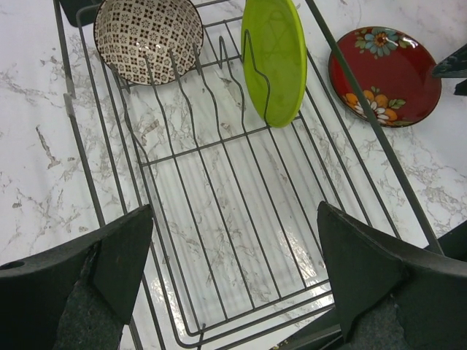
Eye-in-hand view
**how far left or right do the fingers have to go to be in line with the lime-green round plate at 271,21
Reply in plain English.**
From here, 4cm right.

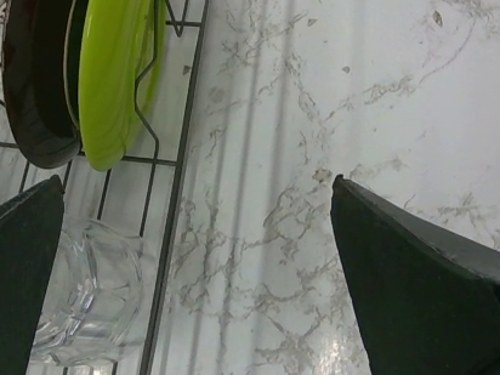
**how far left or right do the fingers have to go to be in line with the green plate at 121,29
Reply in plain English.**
From here, 4cm left.

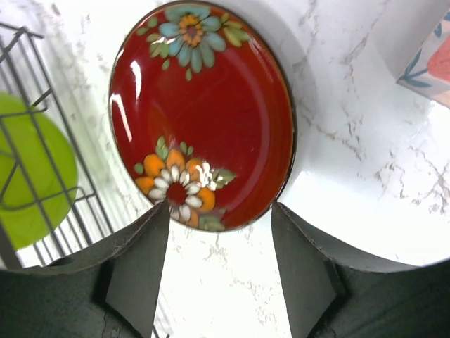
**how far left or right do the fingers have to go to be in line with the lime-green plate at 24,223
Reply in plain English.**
From here, 17cm left.

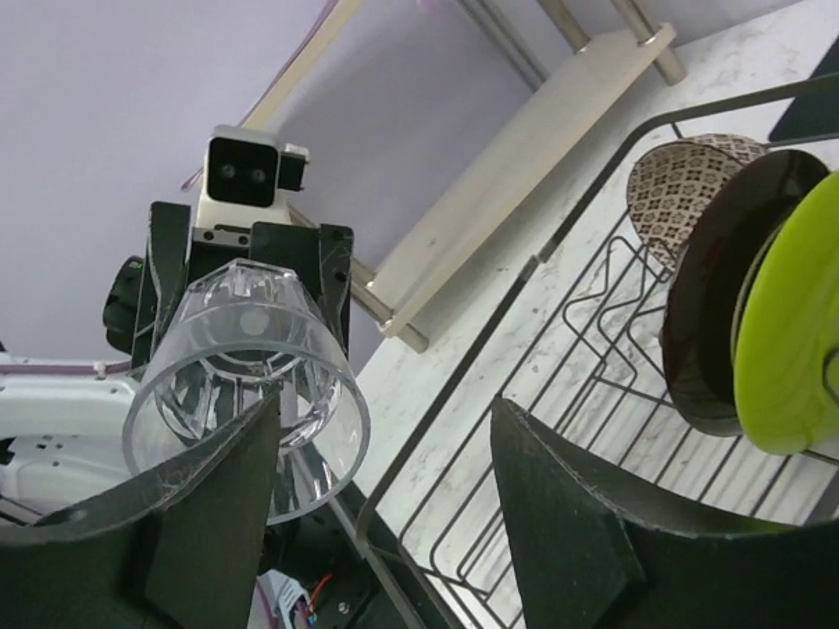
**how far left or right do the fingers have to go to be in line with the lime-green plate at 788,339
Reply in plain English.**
From here, 17cm right.

